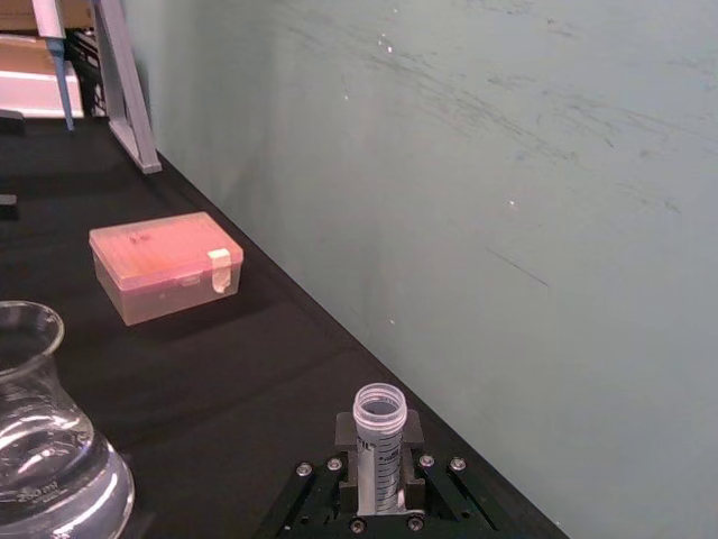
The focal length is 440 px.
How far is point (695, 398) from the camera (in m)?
0.558
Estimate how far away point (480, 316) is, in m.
0.763
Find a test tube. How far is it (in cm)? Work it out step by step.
Position in the image: (379, 403)
Edge pixels: (358, 449), (399, 449)
Size in pixels = 399 - 358 = 41 px
Actual size: about 1.4 cm
Distance = focal length * actual size / size in pixels = 440 * 1.4 / 41 = 15.0 cm
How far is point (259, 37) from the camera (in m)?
0.972
